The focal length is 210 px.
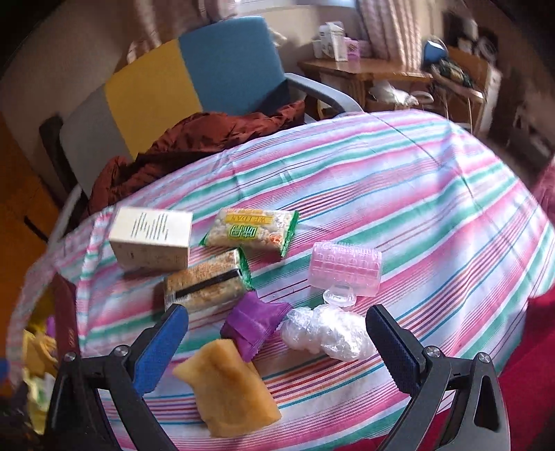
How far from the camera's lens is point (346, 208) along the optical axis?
0.25m

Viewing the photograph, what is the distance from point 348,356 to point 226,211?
21.3cm

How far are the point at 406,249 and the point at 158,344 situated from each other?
23.7 centimetres

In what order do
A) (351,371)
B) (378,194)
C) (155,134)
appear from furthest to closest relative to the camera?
(155,134) → (378,194) → (351,371)

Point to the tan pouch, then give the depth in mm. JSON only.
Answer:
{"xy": [227, 385], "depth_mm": 125}

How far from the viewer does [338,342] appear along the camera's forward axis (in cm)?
13.7

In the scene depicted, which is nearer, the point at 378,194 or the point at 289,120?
the point at 378,194

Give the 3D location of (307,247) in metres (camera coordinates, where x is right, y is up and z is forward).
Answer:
(0.035, -0.005, 0.235)

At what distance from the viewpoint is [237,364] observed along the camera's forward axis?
0.437 ft

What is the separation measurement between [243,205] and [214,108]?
704 millimetres

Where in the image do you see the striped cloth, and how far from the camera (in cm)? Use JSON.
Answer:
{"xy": [399, 180], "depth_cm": 26.3}

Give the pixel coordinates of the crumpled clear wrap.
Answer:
(326, 331)

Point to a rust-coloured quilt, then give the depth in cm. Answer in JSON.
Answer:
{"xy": [194, 139], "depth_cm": 45.6}

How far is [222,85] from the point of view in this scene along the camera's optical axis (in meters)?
0.68

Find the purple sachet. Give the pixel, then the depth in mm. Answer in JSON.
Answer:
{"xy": [255, 321], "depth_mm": 164}

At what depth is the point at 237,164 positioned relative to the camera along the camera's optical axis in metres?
0.35

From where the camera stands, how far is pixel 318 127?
0.38m

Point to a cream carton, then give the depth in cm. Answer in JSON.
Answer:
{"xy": [153, 241], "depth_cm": 20.0}

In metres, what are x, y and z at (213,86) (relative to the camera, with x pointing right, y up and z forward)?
(-0.254, 0.634, 0.670)

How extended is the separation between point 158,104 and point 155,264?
80.9 centimetres

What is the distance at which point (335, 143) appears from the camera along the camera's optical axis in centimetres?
33.8

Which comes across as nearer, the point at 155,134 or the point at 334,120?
the point at 334,120

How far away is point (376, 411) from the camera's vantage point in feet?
0.40
